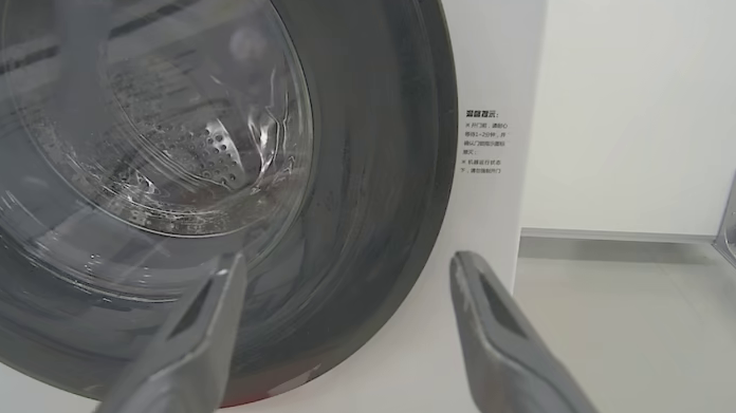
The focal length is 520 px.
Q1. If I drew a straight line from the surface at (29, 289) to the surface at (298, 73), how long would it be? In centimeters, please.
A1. 30.0cm

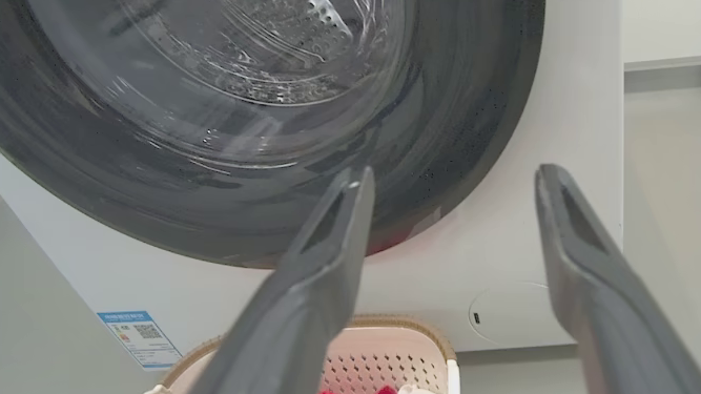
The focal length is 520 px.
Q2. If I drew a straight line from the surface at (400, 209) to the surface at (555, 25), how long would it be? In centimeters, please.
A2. 19.9cm

